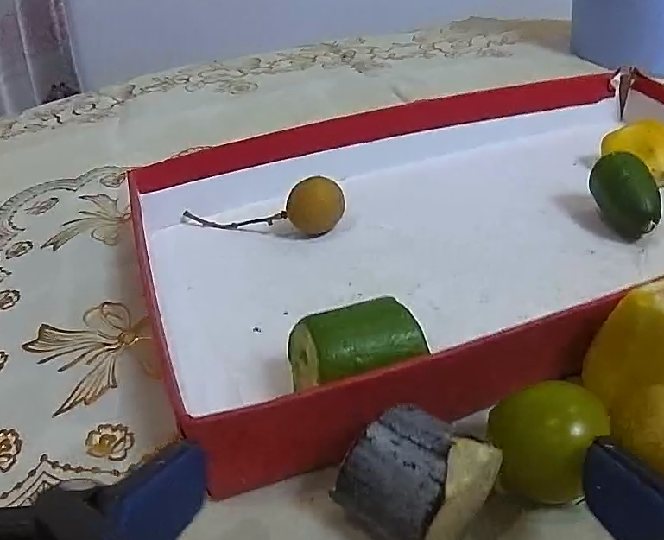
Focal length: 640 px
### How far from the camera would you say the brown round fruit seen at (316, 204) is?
11in

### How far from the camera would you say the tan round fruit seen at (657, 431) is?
6in

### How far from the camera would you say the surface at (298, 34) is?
48in

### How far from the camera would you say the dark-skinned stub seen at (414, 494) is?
6in

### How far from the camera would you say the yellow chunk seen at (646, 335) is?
7in

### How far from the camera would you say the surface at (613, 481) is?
4in

